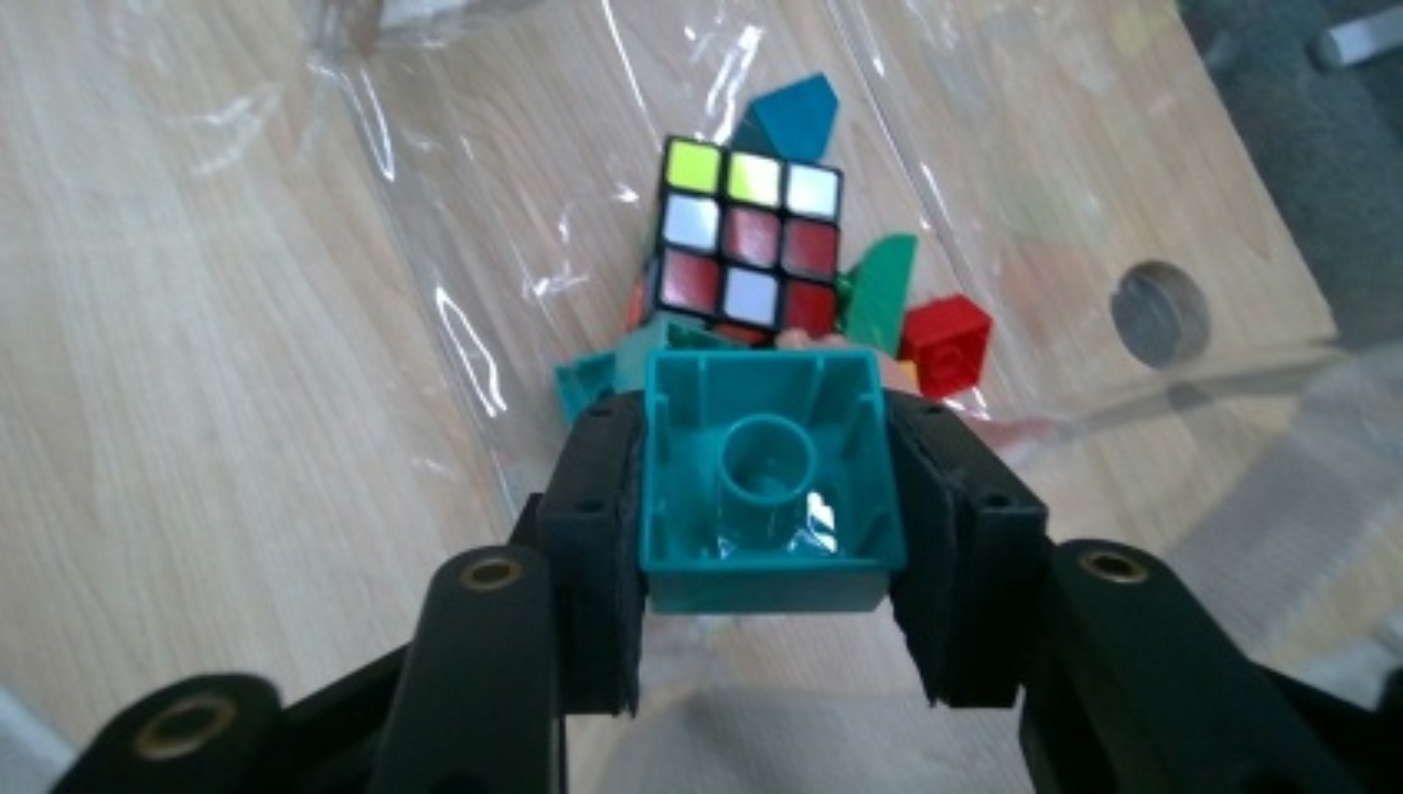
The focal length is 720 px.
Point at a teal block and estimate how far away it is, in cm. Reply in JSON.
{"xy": [785, 124], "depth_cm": 24.9}
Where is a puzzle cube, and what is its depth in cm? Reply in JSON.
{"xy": [742, 263], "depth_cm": 21.0}
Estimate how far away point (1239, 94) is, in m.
1.183
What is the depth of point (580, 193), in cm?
26.3
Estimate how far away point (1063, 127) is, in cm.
31.3
